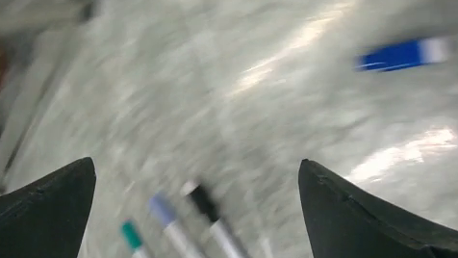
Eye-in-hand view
Prompt: Quick check: is the blue-ended pen @ (x=161, y=209) left or right of the hand in the frame? Return JSON.
Response: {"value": "left"}

Prompt: Is advancing the gripper 0.04 m enough to take its fingertips past the black-ended pen @ (x=193, y=190)? Return JSON.
Response: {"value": false}

Prompt: Judging by the photo, is the white pen @ (x=141, y=257) left of the gripper fingertips or right of them? Return JSON.
Response: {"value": "left"}

Prompt: To land on the white pen @ (x=141, y=257), should the blue-ended pen @ (x=161, y=209) move up or down on screen? Return JSON.
Response: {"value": "down"}

